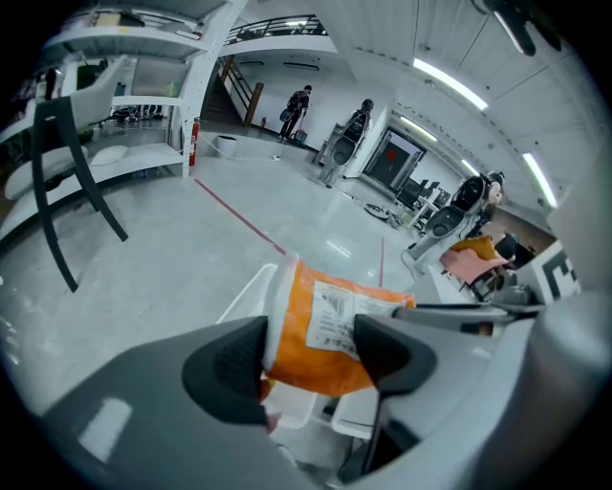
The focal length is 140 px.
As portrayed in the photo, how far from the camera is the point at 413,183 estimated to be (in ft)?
9.63

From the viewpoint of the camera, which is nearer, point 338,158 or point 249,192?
point 249,192

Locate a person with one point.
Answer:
(297, 100)

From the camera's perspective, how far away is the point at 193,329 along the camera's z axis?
0.35 metres

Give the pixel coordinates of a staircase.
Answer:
(238, 92)

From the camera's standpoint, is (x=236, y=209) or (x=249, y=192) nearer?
(x=236, y=209)

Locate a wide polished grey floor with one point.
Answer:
[143, 249]

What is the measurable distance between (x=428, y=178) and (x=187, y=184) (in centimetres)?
693.6

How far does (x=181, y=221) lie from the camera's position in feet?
2.04

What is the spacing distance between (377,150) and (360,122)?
4.88m

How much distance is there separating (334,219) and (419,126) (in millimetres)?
4342

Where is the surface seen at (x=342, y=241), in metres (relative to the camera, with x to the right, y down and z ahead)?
(0.263, -0.019, 1.158)

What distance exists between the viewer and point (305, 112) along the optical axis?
330.2cm

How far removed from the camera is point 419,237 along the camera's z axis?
9.048ft

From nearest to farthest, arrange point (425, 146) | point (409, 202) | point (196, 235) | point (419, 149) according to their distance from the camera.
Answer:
point (196, 235) < point (409, 202) < point (425, 146) < point (419, 149)

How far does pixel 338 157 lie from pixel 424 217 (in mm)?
3265

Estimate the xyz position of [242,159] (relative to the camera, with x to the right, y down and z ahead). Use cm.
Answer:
(-94.2, -117.1, 171.6)

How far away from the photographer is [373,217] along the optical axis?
212.1 cm

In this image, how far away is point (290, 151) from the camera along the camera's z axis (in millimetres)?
2664

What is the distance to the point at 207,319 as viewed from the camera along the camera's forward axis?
399 millimetres
